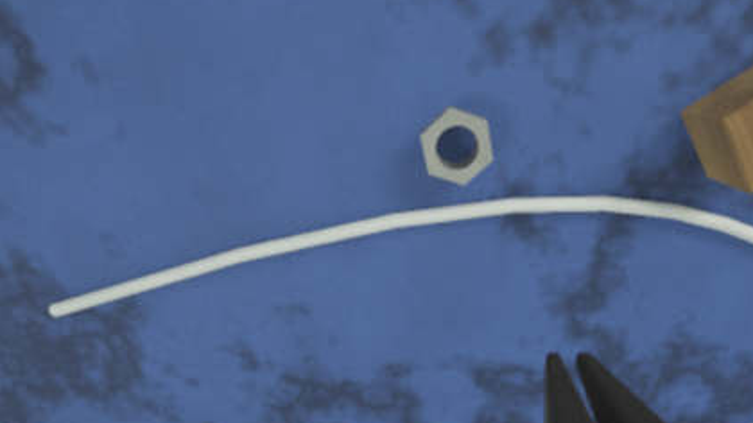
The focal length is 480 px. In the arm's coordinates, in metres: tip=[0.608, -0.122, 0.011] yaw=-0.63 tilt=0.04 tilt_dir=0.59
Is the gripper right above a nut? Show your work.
Nut: at (465, 165)
Going straight down, the gripper lands at: (499, 218)
Gap right in the picture: about -0.016 m
Gap up in the picture: about 0.025 m
Picture right, in the arm's axes = (cos(yaw), sin(yaw)) = (cos(-0.63), sin(-0.63)) = (0.808, -0.589)
Picture up, in the arm's axes = (-sin(yaw), cos(yaw)) = (0.589, 0.808)
Move = gap right * picture right + gap up * picture up = -0.016 * (0.808, -0.589) + 0.025 * (0.589, 0.808) = (0.002, 0.030) m
New position = tip + move = (0.608, -0.122) + (0.002, 0.030) = (0.610, -0.092) m
Distance to move = sqrt(0.002^2 + 0.030^2) = 0.030 m
Lined up (within 0.02 m)? 0.030 >= 0.02, so no
